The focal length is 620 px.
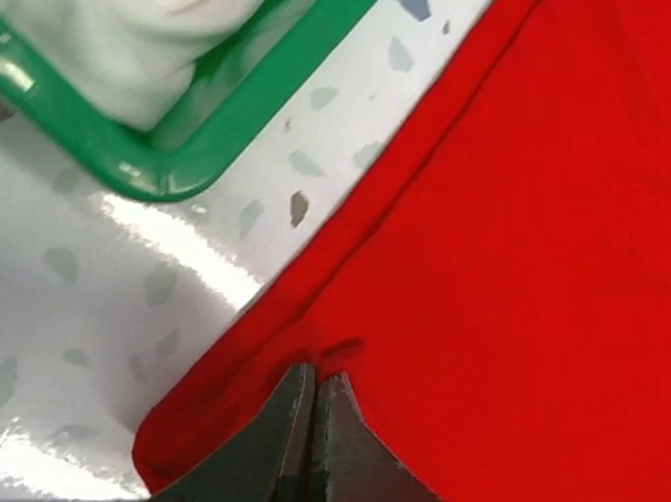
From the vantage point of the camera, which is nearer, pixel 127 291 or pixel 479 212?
pixel 127 291

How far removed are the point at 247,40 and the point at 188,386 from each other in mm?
114

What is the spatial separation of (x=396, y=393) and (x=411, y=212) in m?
0.074

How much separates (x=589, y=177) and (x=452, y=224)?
0.086 meters

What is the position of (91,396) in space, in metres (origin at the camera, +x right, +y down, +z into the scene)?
(-0.078, 0.047, 0.197)

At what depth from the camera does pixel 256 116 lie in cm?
15.0

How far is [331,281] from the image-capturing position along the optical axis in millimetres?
233

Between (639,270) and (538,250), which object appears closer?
(538,250)

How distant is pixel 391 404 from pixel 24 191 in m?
0.155

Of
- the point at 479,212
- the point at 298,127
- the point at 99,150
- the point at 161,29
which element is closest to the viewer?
the point at 99,150

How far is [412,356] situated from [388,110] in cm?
9.9

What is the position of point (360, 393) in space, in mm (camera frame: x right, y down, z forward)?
(10, 56, 243)

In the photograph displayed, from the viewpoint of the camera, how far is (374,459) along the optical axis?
0.089m

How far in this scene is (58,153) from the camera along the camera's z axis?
7.34 inches

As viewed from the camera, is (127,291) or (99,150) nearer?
(99,150)

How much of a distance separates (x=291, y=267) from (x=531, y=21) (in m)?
0.152

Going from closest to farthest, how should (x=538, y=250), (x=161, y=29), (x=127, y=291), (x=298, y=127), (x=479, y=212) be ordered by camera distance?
(x=161, y=29), (x=127, y=291), (x=298, y=127), (x=479, y=212), (x=538, y=250)

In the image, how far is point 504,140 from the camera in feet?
0.880

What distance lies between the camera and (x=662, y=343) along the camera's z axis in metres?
0.341

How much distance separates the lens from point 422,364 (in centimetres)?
25.8

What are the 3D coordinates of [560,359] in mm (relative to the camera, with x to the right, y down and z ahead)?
(111, 54, 300)

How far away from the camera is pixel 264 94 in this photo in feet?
0.494

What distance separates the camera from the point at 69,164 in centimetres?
18.8
